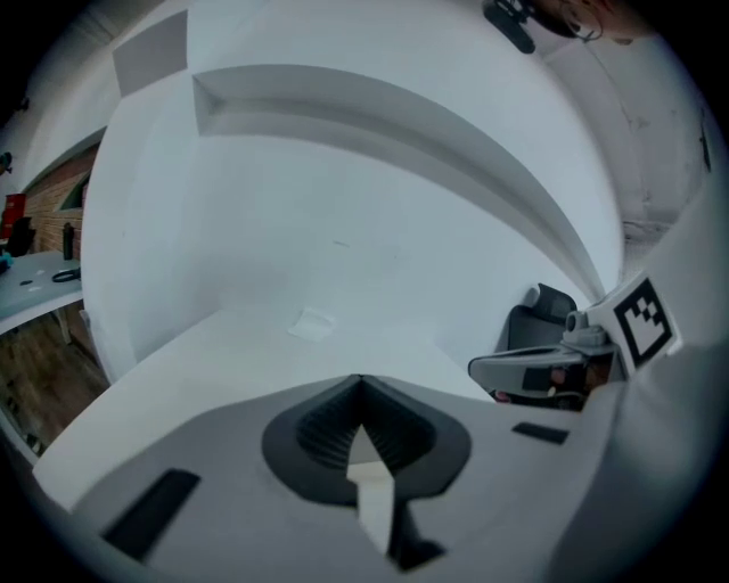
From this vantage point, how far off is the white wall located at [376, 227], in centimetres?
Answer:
approximately 50.6 centimetres
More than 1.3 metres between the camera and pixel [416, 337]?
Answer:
no
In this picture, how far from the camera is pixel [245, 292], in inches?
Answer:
approximately 18.6 inches
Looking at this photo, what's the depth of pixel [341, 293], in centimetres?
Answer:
approximately 52.9 centimetres
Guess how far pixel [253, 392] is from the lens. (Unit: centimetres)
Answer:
approximately 24.3 centimetres
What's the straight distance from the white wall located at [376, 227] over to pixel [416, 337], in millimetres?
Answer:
approximately 422 millimetres
